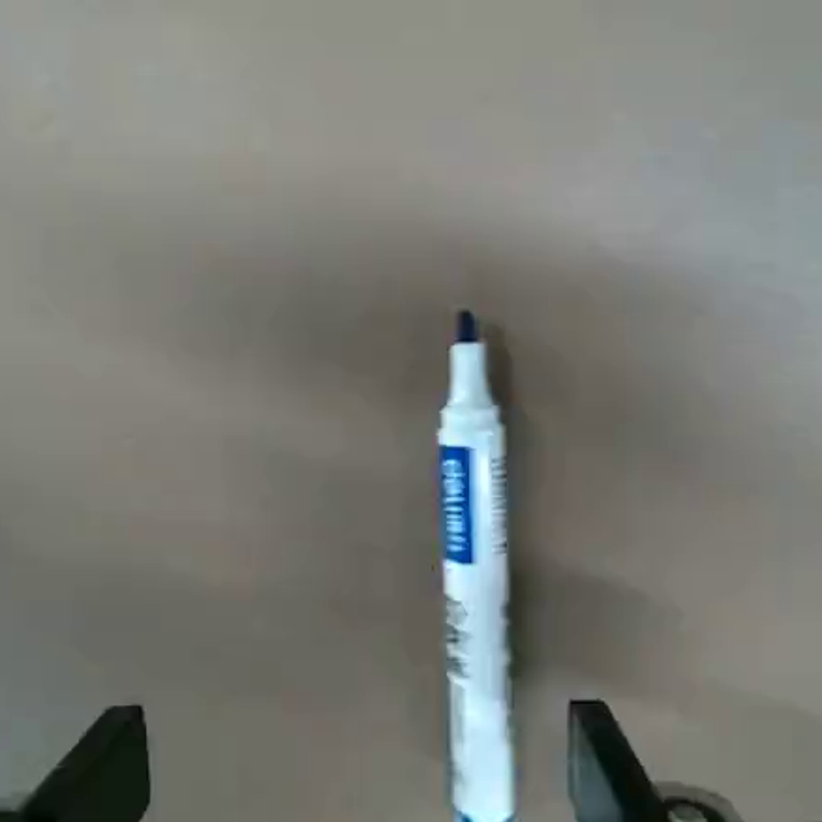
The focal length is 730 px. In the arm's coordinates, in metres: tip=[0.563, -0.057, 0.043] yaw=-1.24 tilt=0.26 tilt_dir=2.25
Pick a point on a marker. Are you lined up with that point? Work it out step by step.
Marker: at (473, 584)
Where the gripper would land: (407, 630)
Error right in the picture: about 0.019 m
Error up in the picture: about 0.019 m
Picture right, in the arm's axes = (cos(yaw), sin(yaw)) = (cos(-1.24), sin(-1.24)) = (0.325, -0.946)
Picture up, in the arm's axes = (-sin(yaw), cos(yaw)) = (0.946, 0.325)
Move = error right * picture right + error up * picture up = 0.019 * (0.325, -0.946) + 0.019 * (0.946, 0.325) = (0.024, -0.012) m
New position = tip + move = (0.563, -0.057) + (0.024, -0.012) = (0.587, -0.069) m
Distance to move = sqrt(0.024^2 + (-0.012)^2) = 0.027 m
Lined up (within 0.02 m)? 0.027 >= 0.02, so no
